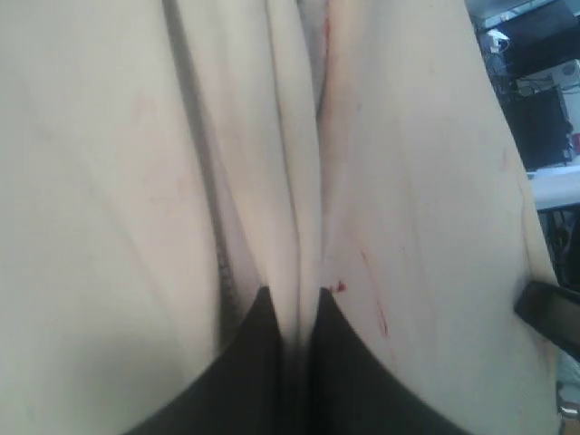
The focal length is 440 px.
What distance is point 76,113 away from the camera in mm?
111

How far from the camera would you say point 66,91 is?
111 mm

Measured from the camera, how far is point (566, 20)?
9.836 ft

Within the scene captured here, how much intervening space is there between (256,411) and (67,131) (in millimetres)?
82

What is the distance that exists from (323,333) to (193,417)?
0.114 feet

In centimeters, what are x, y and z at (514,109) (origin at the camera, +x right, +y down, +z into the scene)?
(162.3, -63.7, 324.5)

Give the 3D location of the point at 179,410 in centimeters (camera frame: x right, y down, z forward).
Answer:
(-1.6, 3.1, 6.5)

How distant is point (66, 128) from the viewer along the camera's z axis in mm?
111

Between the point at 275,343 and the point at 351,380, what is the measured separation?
1.9 centimetres

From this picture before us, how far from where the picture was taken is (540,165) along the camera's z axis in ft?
10.68

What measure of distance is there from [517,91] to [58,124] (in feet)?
12.79

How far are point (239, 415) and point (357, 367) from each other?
24mm

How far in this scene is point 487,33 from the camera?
325.2 centimetres

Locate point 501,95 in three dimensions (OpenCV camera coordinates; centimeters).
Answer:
(163.2, -78.3, 345.7)

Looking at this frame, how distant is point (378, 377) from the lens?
0.08m

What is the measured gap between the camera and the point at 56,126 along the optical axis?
0.11 m

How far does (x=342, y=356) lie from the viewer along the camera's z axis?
82 millimetres
